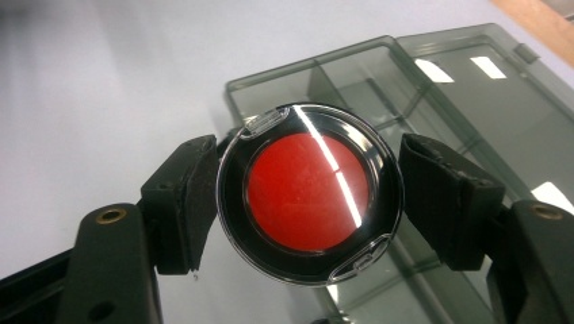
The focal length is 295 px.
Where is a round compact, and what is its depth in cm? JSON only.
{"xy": [308, 193], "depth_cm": 8.4}
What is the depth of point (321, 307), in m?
0.164
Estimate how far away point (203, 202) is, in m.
0.085
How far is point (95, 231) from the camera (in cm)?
6.3
